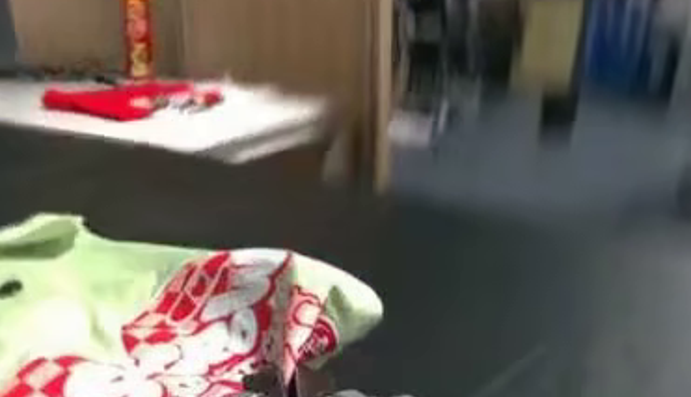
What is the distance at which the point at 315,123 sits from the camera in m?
1.097

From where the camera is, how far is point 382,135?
3.947ft

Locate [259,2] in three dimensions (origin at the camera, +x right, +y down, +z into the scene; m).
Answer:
(-0.214, -0.477, 1.517)

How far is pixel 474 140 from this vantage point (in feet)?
12.770

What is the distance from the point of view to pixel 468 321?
1.081ft

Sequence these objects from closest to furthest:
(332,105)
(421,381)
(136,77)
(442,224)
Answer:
1. (421,381)
2. (442,224)
3. (332,105)
4. (136,77)

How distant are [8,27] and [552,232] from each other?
1448 mm

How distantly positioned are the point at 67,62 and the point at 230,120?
1205 millimetres

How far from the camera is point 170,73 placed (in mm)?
1630

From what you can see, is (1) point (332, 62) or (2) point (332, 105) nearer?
(2) point (332, 105)

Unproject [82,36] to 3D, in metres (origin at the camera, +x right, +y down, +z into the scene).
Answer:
(-0.839, -0.519, 1.891)

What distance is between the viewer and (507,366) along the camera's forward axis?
0.291 metres

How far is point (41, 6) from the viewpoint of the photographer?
70.38 inches

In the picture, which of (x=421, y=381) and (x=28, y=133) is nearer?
(x=421, y=381)

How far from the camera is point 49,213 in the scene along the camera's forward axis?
0.530 metres

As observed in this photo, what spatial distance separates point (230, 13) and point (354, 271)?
1.292m

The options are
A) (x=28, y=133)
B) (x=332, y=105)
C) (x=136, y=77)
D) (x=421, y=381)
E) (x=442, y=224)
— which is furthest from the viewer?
(x=136, y=77)

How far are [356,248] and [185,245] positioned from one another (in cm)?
12.8

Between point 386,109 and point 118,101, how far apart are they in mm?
483

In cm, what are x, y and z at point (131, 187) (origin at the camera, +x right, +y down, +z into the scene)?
(-21.5, -1.1, 59.3)

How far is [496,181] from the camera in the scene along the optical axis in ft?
10.298

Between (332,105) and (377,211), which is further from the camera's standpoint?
(332,105)

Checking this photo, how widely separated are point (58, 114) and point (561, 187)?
2.492 m
